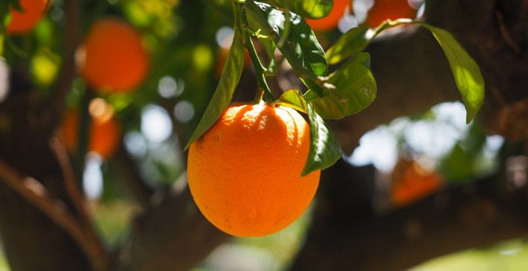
Query: Find the true width of the ripe orange at [252, 169]. (Unit: millimeters)
Result: 75 millimeters
Query: What depth would a depth sensor at the camera report for the ripe orange at [252, 169]? (Unit: millimeters)
Result: 604 millimeters
Query: What's the grasp width for the blurred orange in background at [113, 57]? (Unit: millimeters)
Result: 75 millimeters
